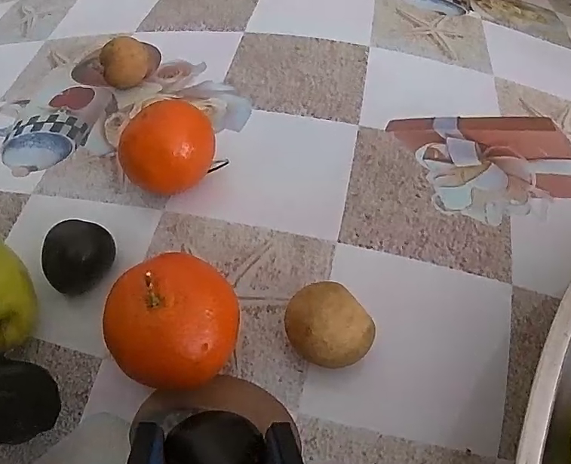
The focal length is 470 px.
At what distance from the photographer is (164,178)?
6.30 inches

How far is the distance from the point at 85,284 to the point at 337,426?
9.6 centimetres

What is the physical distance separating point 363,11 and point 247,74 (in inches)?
3.50

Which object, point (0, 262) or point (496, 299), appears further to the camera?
point (496, 299)

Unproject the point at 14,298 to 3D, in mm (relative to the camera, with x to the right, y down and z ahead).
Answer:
(-84, 18, 126)

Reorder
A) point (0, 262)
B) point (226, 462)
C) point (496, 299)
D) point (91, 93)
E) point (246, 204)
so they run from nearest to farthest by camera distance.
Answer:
point (226, 462), point (0, 262), point (496, 299), point (246, 204), point (91, 93)

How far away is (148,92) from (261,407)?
158 millimetres

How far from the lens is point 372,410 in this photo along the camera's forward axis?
0.130m

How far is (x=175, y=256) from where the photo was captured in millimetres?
128

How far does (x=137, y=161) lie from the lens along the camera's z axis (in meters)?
0.158

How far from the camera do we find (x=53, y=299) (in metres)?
0.152

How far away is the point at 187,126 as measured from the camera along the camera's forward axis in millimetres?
158

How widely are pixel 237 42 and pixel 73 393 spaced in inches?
7.43

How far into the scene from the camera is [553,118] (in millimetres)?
202

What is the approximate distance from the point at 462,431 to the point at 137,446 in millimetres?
96

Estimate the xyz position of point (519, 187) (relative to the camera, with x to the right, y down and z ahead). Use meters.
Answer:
(0.098, -0.022, 0.177)

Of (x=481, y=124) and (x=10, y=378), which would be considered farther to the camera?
(x=481, y=124)

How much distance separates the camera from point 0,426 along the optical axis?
9.5 centimetres

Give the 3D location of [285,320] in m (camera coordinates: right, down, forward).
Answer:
(0.000, 0.026, 0.133)

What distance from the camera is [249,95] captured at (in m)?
0.208

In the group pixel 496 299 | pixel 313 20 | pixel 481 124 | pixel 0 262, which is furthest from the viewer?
pixel 313 20

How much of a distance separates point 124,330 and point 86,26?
231 millimetres

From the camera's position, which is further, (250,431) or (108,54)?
(108,54)
